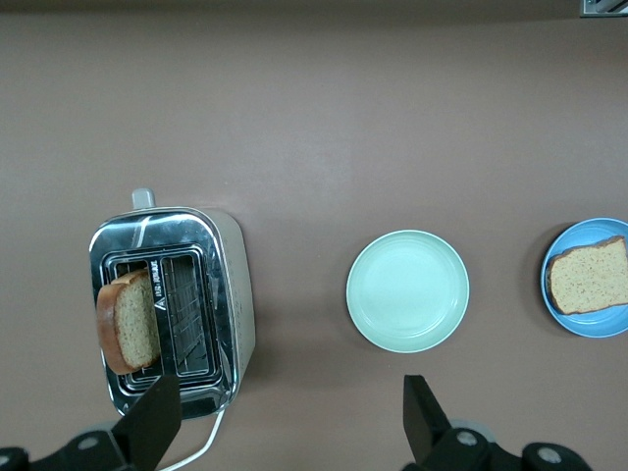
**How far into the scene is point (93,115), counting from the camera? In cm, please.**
Roughly 59.1 cm from the viewpoint.

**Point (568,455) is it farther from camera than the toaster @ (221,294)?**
No.

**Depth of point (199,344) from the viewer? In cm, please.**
Depth: 45.4 cm.

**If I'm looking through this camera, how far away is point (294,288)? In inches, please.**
Estimated at 24.4 in.

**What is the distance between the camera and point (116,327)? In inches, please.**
I'd say 15.1 in.

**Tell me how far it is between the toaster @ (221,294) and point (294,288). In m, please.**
I'd say 0.201 m.

